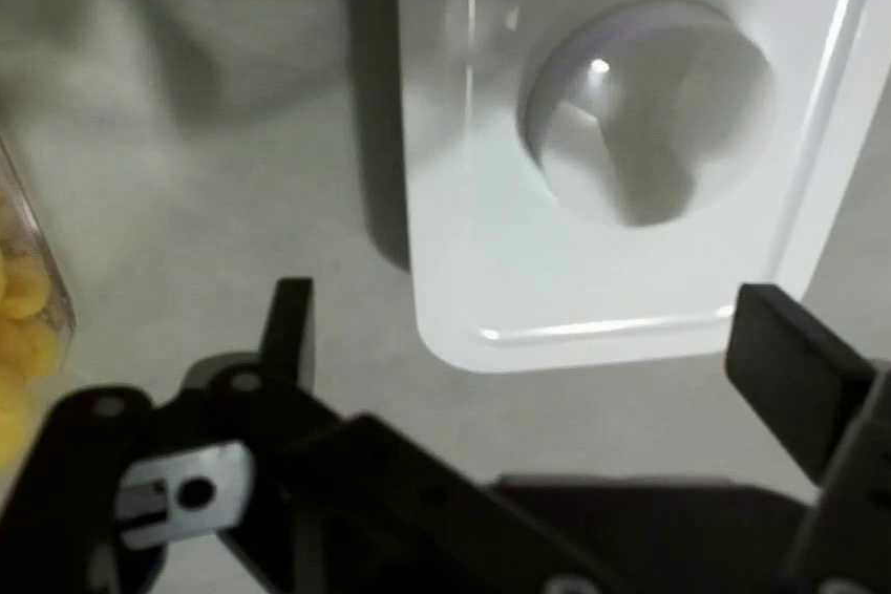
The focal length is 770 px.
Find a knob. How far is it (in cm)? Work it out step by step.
Position in the image: (652, 122)
Edges: (560, 198), (725, 17)
Apparent size = sqrt((725 - 560)^2 + (198 - 17)^2) = 245 px
Real size ≈ 5.0 cm
Distance from the camera = focal length * real size / apparent size = 770 * 5.0 / 245 = 15.7 cm
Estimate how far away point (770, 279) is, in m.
0.21
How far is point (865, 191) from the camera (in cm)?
23.3
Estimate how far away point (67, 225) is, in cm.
22.4
